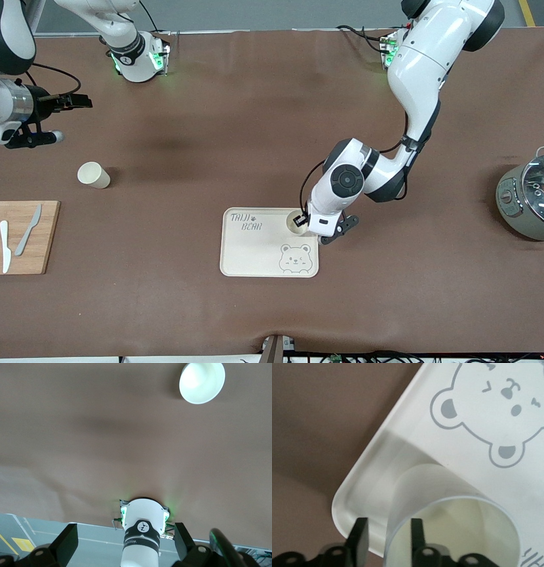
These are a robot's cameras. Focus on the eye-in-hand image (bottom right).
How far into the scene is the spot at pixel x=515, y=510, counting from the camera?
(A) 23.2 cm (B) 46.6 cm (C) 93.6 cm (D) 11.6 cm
A
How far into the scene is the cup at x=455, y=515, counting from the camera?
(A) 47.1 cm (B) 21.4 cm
B
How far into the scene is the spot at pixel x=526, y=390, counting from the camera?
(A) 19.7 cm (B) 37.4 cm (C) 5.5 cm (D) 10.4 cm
A
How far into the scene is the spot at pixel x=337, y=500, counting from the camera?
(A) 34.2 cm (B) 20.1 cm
B
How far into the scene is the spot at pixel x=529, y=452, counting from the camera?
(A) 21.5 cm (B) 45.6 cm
A
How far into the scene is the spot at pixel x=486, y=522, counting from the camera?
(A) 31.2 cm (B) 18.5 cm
B
